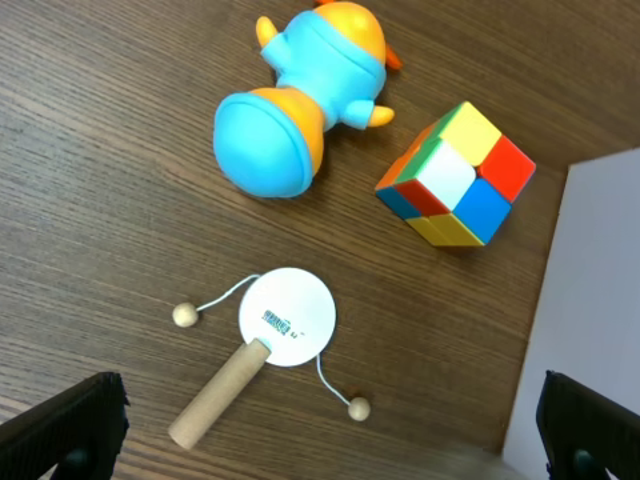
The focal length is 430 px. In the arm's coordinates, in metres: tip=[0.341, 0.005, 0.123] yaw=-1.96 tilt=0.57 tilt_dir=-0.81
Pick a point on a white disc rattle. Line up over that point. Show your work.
White disc rattle: pixel (280, 327)
Spot straight below the gripper: (267, 322)
Gap right in the image ≈ 0.006 m
Gap up in the image ≈ -0.002 m
Image right, in the arm's axes = (cos(yaw), sin(yaw)) = (cos(-1.96), sin(-1.96)) = (-0.379, -0.925)
Image up, in the arm's axes = (-sin(yaw), cos(yaw)) = (0.925, -0.379)
Move = gap right * image right + gap up * image up = 0.006 * (-0.379, -0.925) + (-0.002) * (0.925, -0.379) = (-0.004, -0.005) m
Target = tip + move = (0.341, 0.005) + (-0.004, -0.005) = (0.337, 0.000) m
Length of the move = sqrt((-0.004)^2 + (-0.005)^2) = 0.006 m
Lined up before moving (within 0.02 m)? 0.006 < 0.02, so yes
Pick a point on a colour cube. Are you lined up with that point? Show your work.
Colour cube: pixel (456, 176)
Spot straight below the gripper: (267, 322)
Gap right in the image ≈ 0.082 m
Gap up in the image ≈ 0.071 m
Image right, in the arm's axes = (cos(yaw), sin(yaw)) = (cos(-1.96), sin(-1.96)) = (-0.379, -0.925)
Image up, in the arm's axes = (-sin(yaw), cos(yaw)) = (0.925, -0.379)
Move = gap right * image right + gap up * image up = 0.082 * (-0.379, -0.925) + 0.071 * (0.925, -0.379) = (0.035, -0.103) m
Target = tip + move = (0.341, 0.005) + (0.035, -0.103) = (0.376, -0.098) m
Length of the move = sqrt(0.035^2 + (-0.103)^2) = 0.109 m
Lined up (within 0.02 m)? 0.109 >= 0.02, so no
